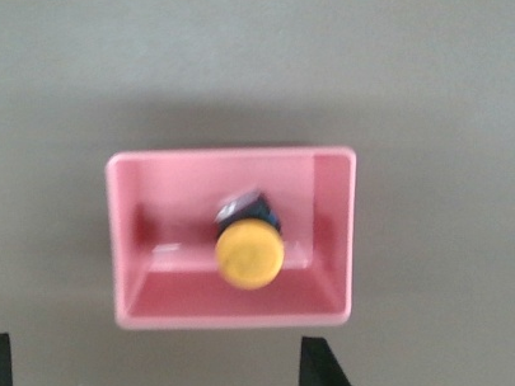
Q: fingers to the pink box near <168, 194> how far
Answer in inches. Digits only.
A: 8.1
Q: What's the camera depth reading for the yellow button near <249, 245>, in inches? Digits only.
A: 11.3
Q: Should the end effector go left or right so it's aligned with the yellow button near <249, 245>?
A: right
